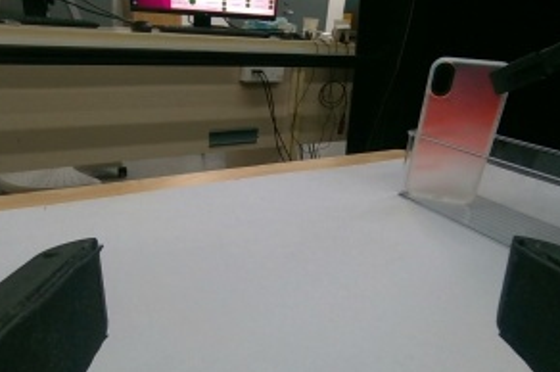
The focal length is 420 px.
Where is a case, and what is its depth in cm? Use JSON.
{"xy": [455, 133], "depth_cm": 42.4}
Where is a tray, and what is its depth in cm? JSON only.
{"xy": [541, 190], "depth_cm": 40.5}
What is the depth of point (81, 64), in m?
0.989
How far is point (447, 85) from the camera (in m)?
0.422
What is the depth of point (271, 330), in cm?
25.2
